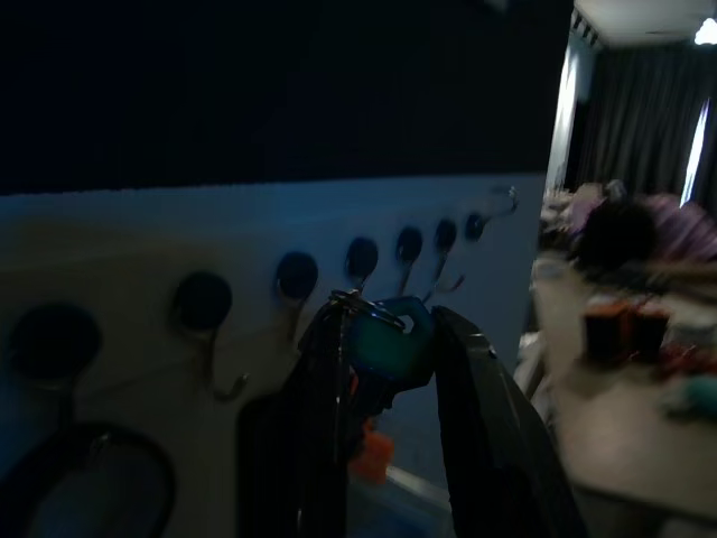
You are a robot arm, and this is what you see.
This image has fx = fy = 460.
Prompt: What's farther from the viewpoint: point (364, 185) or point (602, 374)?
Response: point (602, 374)

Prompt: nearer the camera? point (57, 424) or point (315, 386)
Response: point (315, 386)

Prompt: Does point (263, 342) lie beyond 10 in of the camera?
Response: nope

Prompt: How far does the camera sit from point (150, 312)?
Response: 5.5 in

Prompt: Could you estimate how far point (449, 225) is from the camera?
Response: 10.9 in

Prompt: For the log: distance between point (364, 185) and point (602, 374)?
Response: 27.7 in

